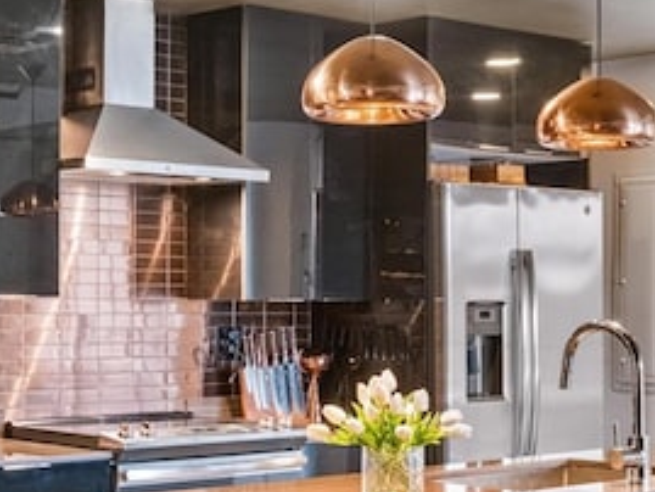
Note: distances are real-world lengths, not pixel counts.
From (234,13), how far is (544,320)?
1774mm

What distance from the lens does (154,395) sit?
6009 millimetres

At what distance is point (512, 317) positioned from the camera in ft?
20.6

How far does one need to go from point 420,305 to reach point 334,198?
1.76ft

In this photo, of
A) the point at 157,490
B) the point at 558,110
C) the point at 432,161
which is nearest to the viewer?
the point at 558,110

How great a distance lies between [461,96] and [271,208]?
915mm

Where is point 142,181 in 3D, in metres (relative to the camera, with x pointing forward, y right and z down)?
(5.79, -0.69, -0.24)

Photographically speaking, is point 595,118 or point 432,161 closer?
point 595,118

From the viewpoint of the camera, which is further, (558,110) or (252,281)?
(252,281)

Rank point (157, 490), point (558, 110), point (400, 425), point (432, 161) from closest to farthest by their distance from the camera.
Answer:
point (400, 425) → point (558, 110) → point (157, 490) → point (432, 161)

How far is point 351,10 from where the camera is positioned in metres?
5.96

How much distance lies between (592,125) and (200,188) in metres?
2.28

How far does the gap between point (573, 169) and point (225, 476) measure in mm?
2395

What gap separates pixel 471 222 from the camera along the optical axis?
6.13 m

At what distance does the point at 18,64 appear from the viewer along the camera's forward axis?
16.7 feet

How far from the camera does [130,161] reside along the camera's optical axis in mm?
5214

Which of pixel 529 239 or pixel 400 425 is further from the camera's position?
pixel 529 239

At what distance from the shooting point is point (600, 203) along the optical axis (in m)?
6.66

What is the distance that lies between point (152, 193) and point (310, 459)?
1.19 metres

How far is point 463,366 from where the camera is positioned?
605 cm

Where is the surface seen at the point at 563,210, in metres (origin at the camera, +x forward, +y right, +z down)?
(6.50, 0.98, -0.14)

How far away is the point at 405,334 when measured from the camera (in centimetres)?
615

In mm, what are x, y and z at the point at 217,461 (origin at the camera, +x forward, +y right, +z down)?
(5376, -380, 747)
